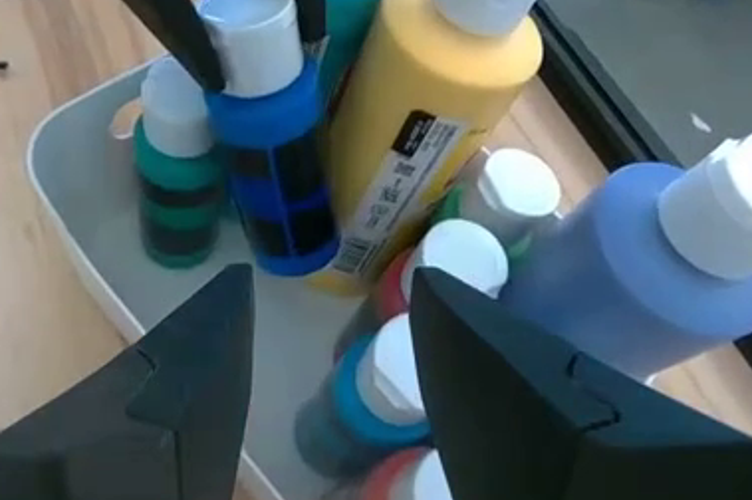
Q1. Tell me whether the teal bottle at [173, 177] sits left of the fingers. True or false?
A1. true

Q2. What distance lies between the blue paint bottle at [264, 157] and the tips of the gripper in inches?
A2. about 3 in

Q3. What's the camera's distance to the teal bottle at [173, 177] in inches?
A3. about 9 in

